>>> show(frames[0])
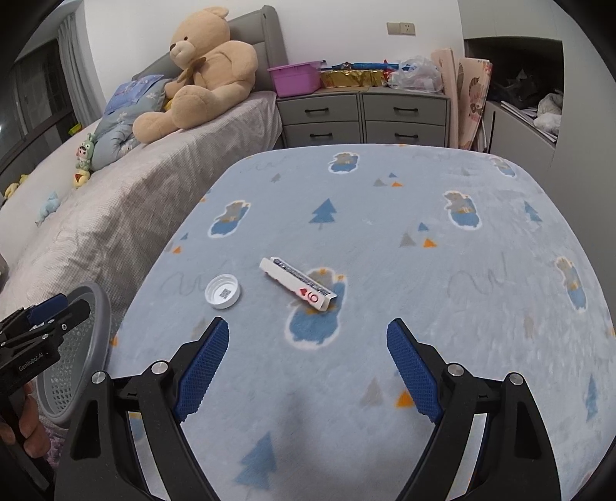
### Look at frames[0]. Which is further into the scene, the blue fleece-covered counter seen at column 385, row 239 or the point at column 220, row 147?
The point at column 220, row 147 sits farther back.

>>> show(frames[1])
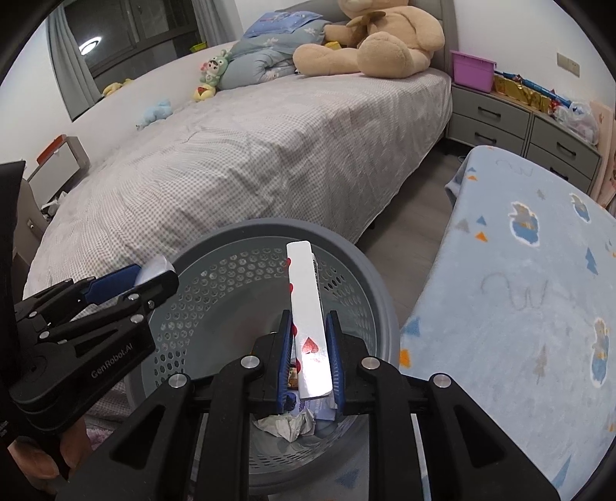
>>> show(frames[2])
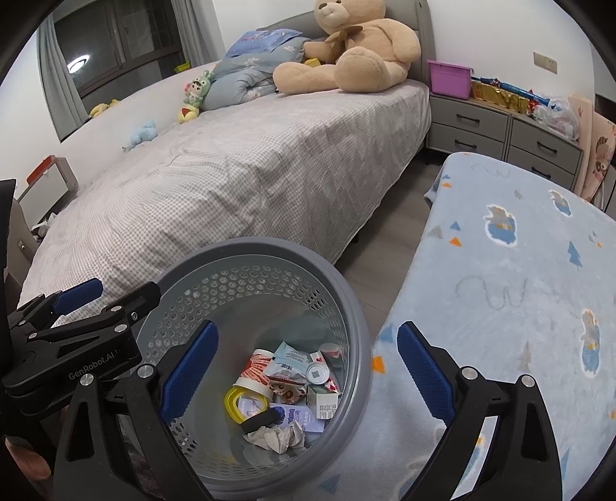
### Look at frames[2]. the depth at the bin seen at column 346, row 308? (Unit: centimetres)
It's 18.0 cm away.

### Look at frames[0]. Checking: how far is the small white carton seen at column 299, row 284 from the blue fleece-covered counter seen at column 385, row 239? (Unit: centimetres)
11.9 cm

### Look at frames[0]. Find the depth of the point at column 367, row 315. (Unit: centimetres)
Maybe 20.7 cm.

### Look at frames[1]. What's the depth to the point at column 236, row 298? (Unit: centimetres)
Depth: 32.4 cm.

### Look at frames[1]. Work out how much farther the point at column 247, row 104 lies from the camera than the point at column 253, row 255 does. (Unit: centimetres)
Close to 27.0 cm.

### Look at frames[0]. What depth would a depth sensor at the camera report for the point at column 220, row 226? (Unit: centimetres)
That's 34.2 cm.

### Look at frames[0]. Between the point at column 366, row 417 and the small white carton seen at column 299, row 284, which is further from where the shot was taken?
The small white carton seen at column 299, row 284 is deeper.

